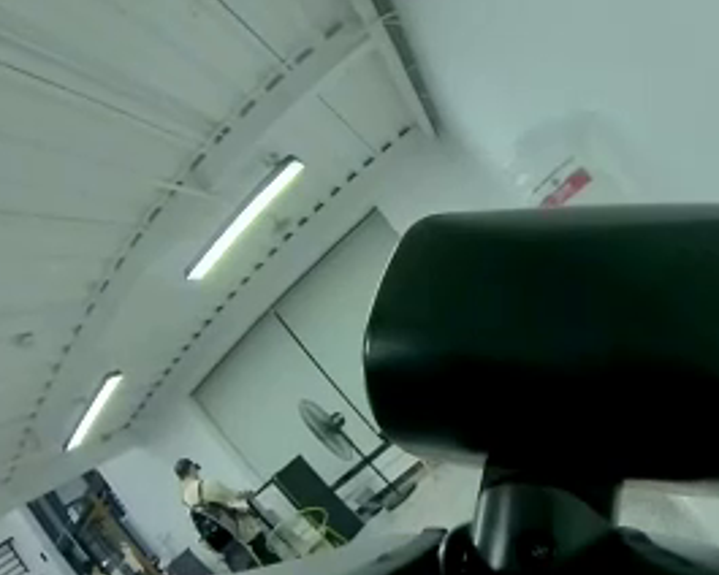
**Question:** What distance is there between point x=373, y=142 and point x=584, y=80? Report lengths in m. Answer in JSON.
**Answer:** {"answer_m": 3.45}

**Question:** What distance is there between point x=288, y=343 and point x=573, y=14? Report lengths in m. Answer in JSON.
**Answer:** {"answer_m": 4.33}

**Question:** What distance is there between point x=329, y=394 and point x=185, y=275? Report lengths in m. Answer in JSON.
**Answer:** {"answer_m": 2.11}

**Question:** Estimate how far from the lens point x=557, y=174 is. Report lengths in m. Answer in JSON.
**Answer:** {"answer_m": 1.20}

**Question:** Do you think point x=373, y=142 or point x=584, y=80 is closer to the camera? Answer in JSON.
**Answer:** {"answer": "point x=584, y=80"}

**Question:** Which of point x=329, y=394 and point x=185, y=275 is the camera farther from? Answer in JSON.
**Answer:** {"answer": "point x=329, y=394"}

